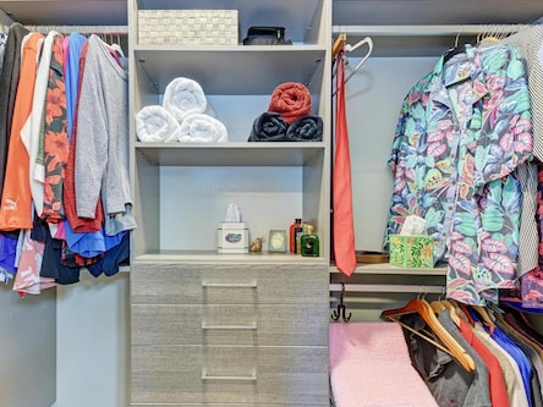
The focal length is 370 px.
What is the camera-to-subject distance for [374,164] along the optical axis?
1733 mm

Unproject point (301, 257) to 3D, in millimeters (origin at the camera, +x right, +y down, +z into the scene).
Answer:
(103, 194, 1343)

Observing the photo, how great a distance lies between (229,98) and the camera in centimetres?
170

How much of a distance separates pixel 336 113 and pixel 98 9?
3.05 ft

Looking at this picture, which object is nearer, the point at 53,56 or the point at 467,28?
the point at 53,56

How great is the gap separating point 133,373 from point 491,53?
1503 millimetres

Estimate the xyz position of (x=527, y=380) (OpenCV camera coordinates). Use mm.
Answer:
(776, 542, 1180)

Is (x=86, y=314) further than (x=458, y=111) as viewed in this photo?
Yes

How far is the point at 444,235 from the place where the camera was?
130 centimetres

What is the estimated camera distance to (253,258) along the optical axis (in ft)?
4.23

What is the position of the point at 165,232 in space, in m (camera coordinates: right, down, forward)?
(-0.48, 0.13, 1.66)

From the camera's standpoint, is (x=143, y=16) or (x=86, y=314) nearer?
(x=143, y=16)

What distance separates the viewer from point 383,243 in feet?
5.62

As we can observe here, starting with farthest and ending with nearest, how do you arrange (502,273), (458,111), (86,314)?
(86,314) > (458,111) > (502,273)

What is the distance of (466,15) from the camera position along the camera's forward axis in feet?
4.76

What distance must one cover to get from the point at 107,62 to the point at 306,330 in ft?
3.50

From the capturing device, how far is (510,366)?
3.87 ft

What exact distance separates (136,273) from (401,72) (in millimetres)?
1405

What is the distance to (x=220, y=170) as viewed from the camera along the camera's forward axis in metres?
1.69

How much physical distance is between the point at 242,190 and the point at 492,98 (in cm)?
97

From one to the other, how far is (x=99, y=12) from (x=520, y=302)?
1.74m

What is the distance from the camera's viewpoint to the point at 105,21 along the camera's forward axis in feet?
4.69

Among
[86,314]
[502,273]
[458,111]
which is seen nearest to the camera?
[502,273]
